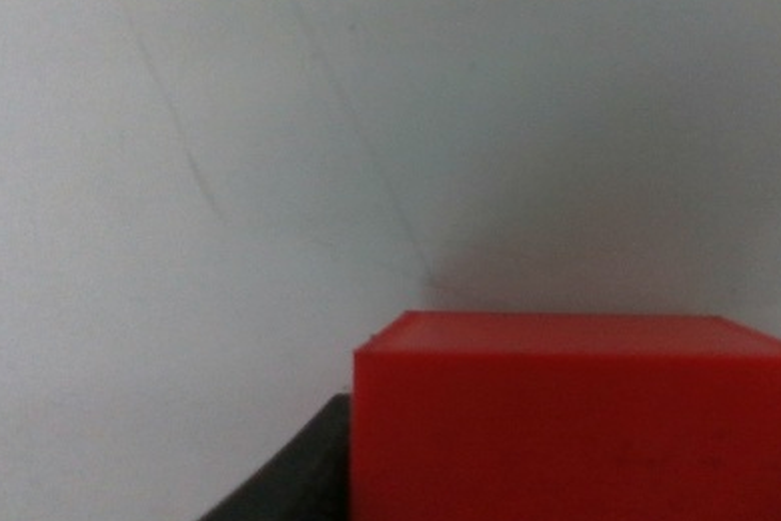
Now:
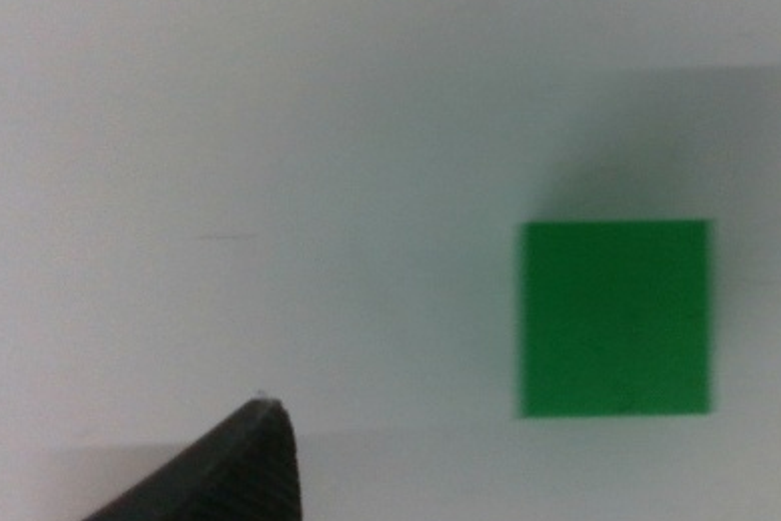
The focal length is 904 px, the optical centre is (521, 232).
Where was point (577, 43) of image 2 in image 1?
out of view
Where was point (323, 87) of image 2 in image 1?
out of view
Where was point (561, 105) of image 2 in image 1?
out of view
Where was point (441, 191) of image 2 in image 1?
out of view
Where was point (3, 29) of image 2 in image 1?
out of view
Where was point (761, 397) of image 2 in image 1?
out of view
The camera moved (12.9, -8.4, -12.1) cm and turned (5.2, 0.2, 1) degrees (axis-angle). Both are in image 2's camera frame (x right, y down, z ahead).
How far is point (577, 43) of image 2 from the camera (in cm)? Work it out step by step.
Match in image 1: out of view, so can't triangulate
Estimated depth ≈ 27.8 cm
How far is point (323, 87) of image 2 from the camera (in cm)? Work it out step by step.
Match in image 1: out of view, so can't triangulate
Estimated depth ≈ 27.5 cm
